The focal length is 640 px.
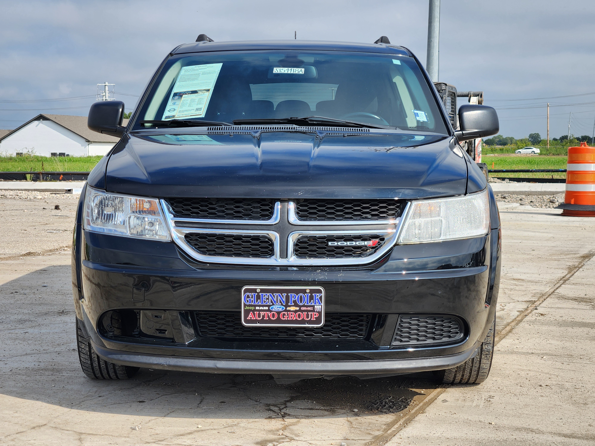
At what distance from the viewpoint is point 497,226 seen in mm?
2861

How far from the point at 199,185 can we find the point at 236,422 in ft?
3.38

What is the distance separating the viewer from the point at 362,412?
2873 mm

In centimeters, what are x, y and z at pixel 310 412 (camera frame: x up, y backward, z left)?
(-85, -286, -6)

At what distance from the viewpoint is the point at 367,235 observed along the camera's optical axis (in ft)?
8.25

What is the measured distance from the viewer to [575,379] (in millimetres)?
3369

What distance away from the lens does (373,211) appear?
2.54 metres

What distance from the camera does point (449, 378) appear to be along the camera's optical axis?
3197 mm

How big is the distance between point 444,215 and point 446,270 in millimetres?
232

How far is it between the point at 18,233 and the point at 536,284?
23.2ft

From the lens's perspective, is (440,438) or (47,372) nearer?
(440,438)

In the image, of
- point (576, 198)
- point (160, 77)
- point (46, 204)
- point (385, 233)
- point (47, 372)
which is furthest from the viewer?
point (46, 204)

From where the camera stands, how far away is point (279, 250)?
2.48 m

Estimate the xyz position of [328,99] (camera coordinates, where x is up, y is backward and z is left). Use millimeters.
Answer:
(725, -3750, -184)

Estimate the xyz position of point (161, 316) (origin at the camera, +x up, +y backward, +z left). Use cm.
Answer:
(-38, -256, 55)

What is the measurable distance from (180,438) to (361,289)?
3.11 feet

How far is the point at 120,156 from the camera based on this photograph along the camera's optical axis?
2.95 meters

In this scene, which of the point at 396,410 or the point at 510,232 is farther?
the point at 510,232

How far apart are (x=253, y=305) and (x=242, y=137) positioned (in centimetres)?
99

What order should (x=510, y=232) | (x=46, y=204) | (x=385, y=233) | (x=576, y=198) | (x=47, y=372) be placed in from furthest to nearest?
1. (x=46, y=204)
2. (x=576, y=198)
3. (x=510, y=232)
4. (x=47, y=372)
5. (x=385, y=233)

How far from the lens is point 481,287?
2.65 meters

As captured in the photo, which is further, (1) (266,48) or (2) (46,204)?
(2) (46,204)

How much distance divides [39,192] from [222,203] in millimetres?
17386
